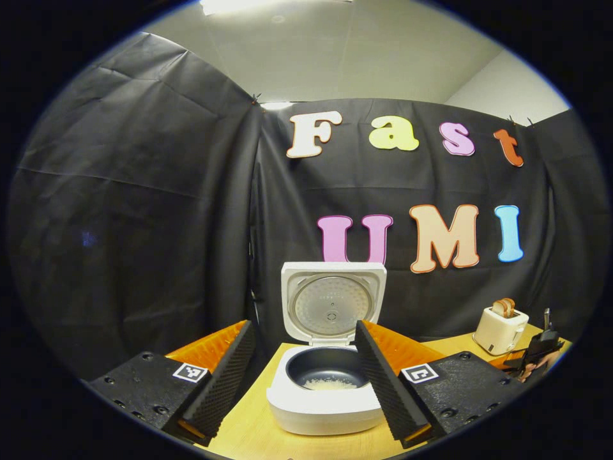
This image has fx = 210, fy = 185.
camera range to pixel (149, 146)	36.9 centimetres.
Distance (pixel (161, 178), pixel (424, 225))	88.9 centimetres.
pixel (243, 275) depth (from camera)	77.4 centimetres.
